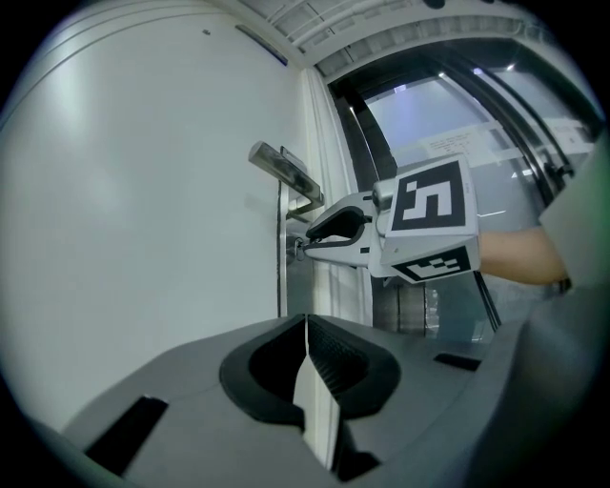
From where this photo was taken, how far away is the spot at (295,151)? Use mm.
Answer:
293 mm.
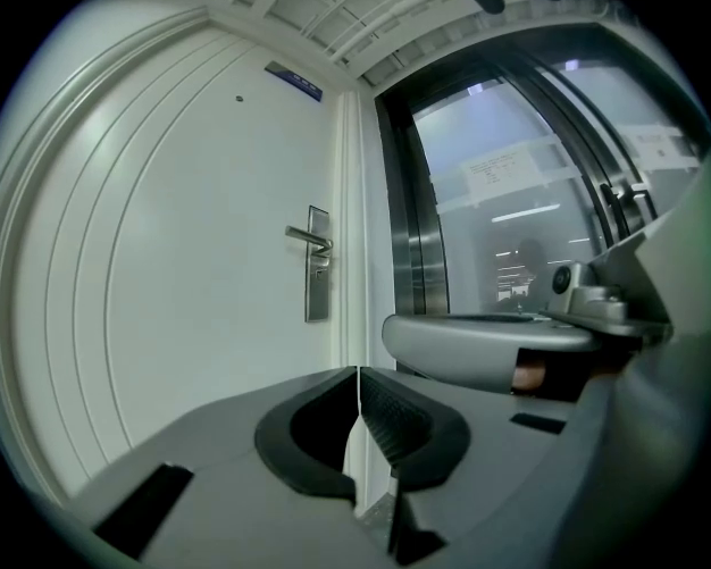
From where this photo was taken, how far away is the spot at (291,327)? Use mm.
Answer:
394 mm.
